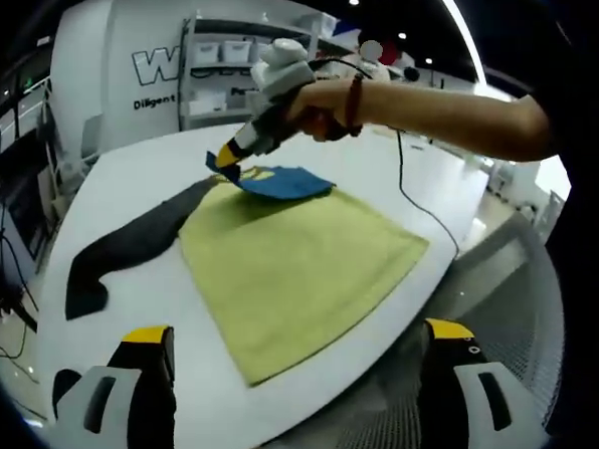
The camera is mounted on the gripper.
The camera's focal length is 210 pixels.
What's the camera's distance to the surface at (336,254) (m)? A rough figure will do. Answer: 0.31
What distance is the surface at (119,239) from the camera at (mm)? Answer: 261
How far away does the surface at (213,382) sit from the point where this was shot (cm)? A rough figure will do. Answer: 15
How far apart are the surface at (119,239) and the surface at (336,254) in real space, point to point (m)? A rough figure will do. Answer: 0.36
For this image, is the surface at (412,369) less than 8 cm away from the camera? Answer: No.
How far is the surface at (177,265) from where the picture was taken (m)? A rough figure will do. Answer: 0.25
